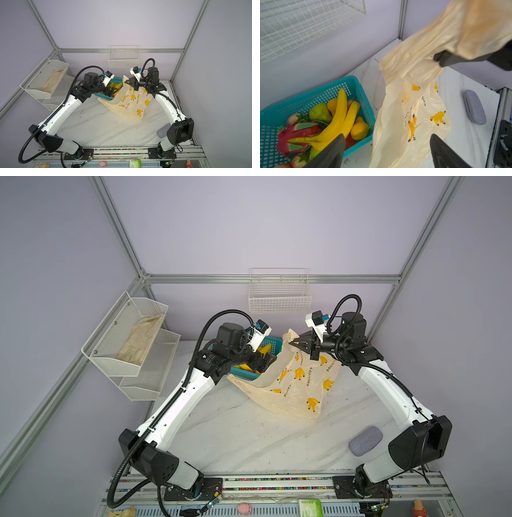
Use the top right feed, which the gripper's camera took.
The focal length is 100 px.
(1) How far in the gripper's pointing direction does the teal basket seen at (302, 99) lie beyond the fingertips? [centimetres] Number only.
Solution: 25.3
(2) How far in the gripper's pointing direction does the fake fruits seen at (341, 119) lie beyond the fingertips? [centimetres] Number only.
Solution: 18.9
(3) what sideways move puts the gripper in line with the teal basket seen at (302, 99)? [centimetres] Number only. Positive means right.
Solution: -32.8
